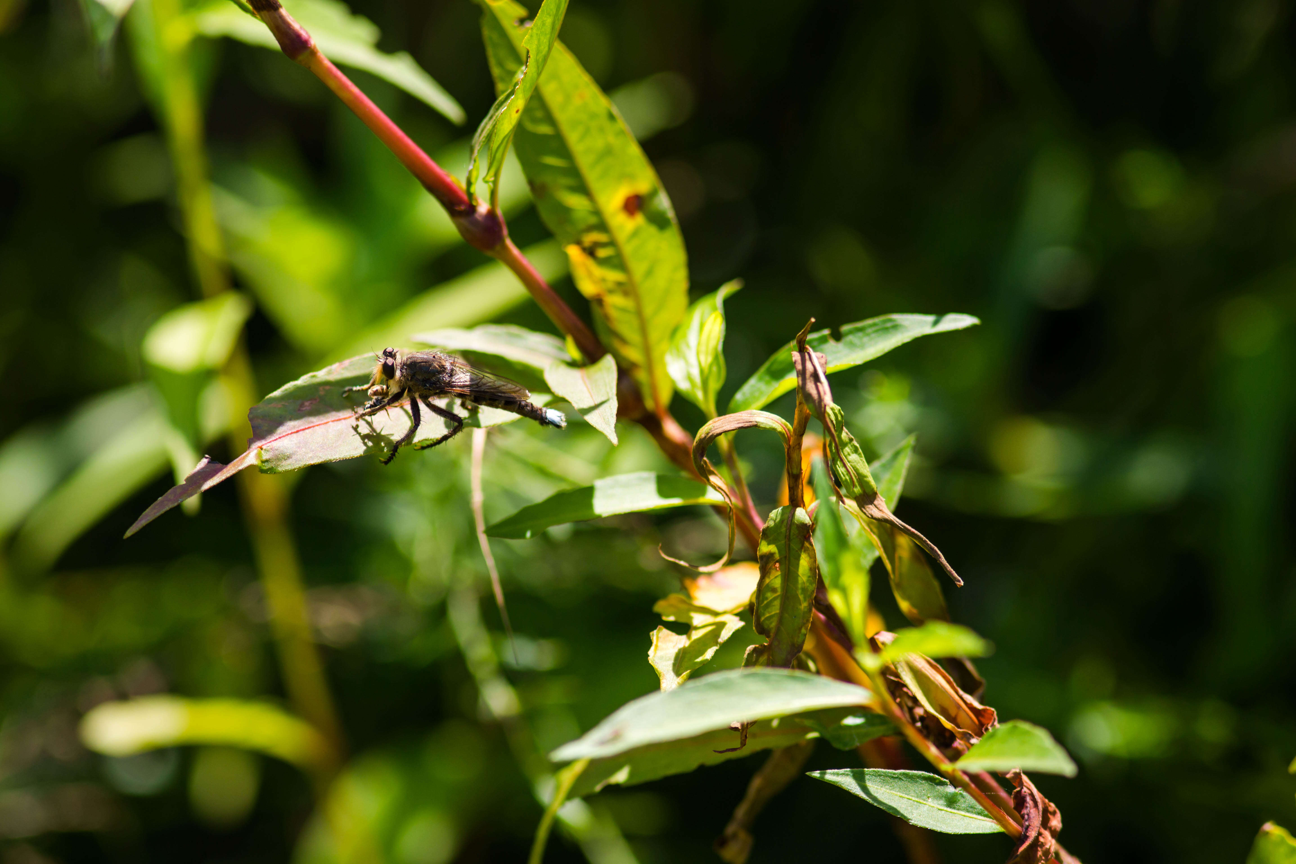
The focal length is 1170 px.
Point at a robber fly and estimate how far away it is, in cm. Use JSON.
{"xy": [443, 382], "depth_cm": 12.3}
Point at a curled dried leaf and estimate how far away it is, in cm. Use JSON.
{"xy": [849, 450], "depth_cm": 10.8}
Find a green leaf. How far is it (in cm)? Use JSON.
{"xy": [316, 432], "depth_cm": 11.2}
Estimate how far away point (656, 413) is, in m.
0.132
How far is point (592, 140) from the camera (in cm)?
12.8
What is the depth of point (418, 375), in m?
0.121
